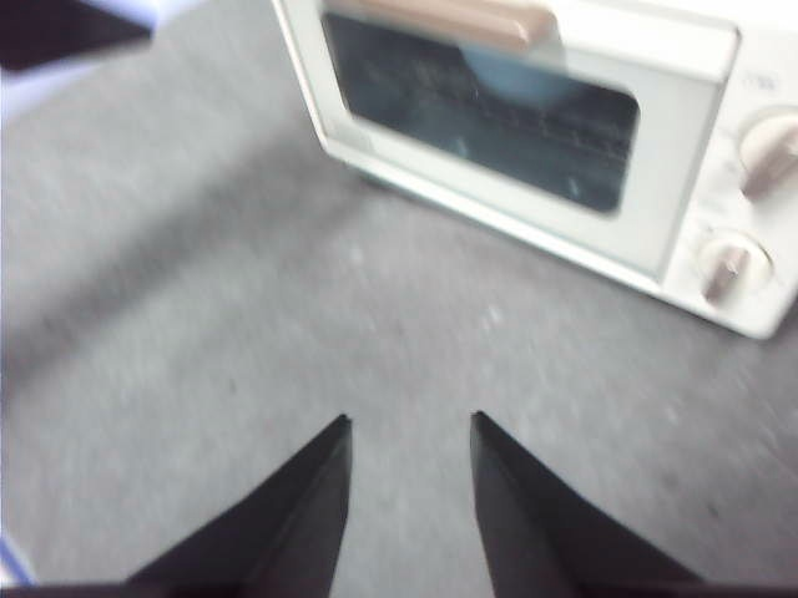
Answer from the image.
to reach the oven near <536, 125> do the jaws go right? yes
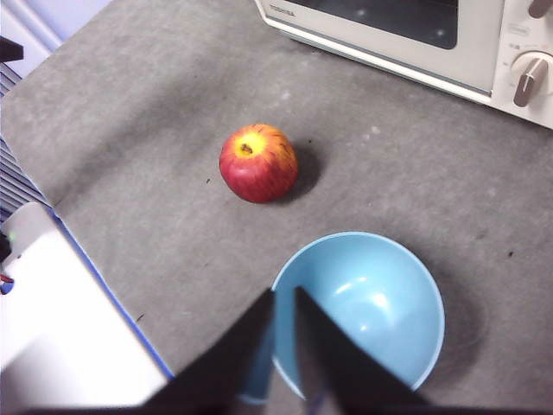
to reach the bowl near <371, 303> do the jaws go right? yes
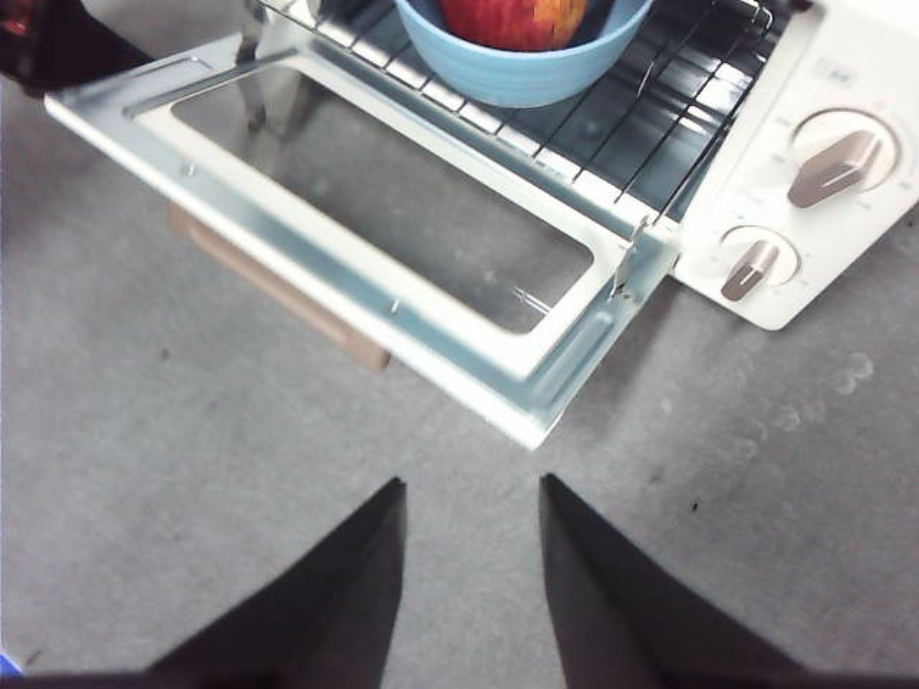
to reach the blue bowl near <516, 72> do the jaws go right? yes
